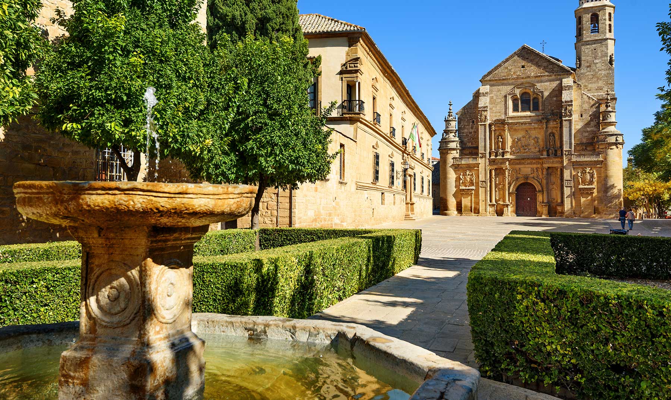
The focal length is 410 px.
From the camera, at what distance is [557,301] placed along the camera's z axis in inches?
130

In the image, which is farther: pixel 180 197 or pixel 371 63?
pixel 371 63

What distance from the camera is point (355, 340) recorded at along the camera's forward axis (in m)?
3.50

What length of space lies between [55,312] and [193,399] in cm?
333

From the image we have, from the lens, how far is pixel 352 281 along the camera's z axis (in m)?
7.55

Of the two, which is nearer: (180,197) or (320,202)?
(180,197)

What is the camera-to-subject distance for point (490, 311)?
3.76m

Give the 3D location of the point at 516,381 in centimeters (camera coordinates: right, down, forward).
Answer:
(161, 162, 365)

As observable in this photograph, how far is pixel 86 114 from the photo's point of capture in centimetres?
866

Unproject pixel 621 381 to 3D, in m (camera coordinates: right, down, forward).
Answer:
(2.07, 1.31, 2.97)

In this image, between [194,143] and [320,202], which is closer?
[194,143]

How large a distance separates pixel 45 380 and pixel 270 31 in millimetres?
14695

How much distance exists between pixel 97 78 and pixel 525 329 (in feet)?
29.4

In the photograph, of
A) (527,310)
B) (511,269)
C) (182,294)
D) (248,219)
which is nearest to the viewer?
(182,294)

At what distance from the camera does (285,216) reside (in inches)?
603

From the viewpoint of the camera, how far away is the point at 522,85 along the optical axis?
130 feet

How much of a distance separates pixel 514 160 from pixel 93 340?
41601mm

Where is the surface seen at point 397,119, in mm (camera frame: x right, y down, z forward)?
(4744, -6146, 31203)

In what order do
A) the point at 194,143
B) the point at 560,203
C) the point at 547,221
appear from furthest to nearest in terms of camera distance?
the point at 560,203 → the point at 547,221 → the point at 194,143

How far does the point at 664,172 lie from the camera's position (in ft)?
78.4

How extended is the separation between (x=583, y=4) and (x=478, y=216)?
78.5 ft

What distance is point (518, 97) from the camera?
3978 centimetres

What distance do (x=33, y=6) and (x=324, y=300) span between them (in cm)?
786
